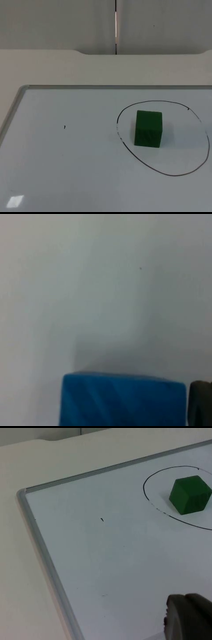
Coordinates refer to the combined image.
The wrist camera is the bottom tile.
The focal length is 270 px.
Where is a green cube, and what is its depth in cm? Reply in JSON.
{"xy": [190, 494], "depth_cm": 49.3}
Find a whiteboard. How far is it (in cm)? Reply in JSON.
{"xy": [112, 561], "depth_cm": 46.0}
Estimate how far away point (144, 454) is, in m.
0.68
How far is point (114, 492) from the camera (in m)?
0.58
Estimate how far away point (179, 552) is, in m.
0.47
